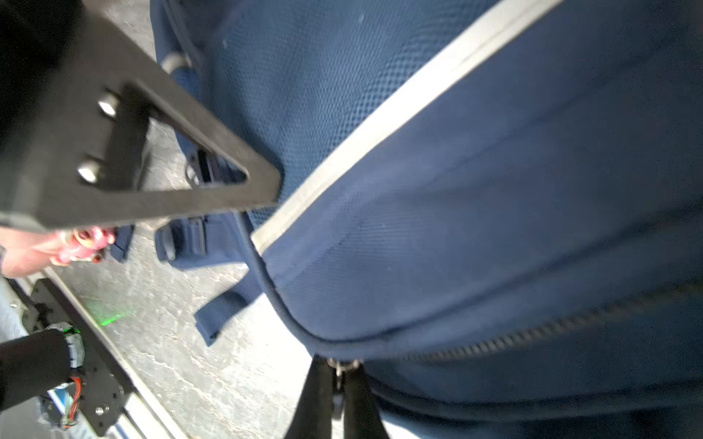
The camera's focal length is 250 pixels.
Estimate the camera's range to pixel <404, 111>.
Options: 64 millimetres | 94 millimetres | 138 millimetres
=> 64 millimetres
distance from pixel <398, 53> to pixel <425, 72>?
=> 9 millimetres.
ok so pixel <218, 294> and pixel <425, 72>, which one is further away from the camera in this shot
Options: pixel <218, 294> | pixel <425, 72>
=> pixel <218, 294>
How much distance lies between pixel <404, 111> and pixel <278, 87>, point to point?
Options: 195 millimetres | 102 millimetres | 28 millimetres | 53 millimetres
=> 53 millimetres
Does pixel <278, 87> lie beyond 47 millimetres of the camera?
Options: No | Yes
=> Yes
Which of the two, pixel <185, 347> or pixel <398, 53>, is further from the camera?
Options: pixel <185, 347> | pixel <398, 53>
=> pixel <185, 347>
